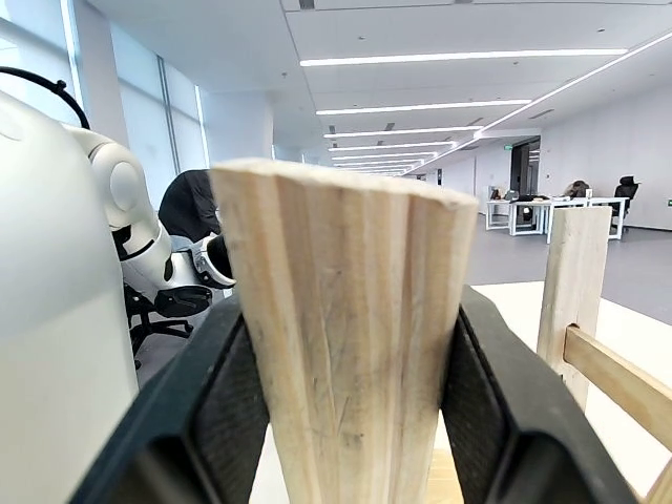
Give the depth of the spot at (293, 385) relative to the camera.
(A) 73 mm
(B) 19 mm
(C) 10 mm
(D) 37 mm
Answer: (A)
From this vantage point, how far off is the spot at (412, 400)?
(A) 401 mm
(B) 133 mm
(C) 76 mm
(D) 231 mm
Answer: (C)
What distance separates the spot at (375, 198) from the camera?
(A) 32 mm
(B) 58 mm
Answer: (B)
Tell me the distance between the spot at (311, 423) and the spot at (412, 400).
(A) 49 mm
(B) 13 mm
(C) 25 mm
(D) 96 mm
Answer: (C)
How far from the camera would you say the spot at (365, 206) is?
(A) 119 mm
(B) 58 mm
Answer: (B)
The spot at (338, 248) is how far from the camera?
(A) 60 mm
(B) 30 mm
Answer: (A)
